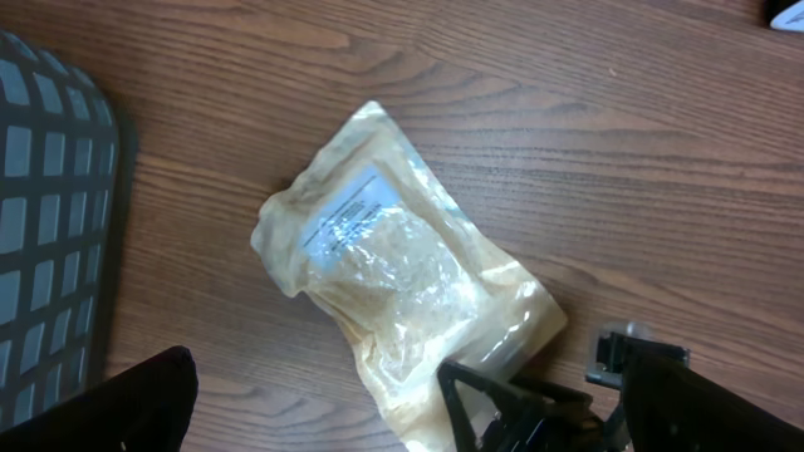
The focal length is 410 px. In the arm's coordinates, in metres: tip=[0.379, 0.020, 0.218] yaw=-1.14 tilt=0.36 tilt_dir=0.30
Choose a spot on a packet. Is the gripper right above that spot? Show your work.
Packet: pixel (367, 240)
Going straight down, the gripper lands at: (389, 246)
Error right in the picture ≈ -0.016 m
Error up in the picture ≈ 0.004 m
Picture right, in the arm's axes = (cos(yaw), sin(yaw)) = (cos(-1.14), sin(-1.14)) = (0.418, -0.909)
Picture up, in the arm's axes = (-sin(yaw), cos(yaw)) = (0.909, 0.418)
Move = error right · picture right + error up · picture up = -0.016 · (0.418, -0.909) + 0.004 · (0.909, 0.418) = (-0.003, 0.016) m
Target = tip + move = (0.379, 0.020) + (-0.003, 0.016) = (0.376, 0.036) m
Length of the move = √((-0.003)² + 0.016²) = 0.016 m
Lined up (within 0.02 m)? 0.016 < 0.02, so yes
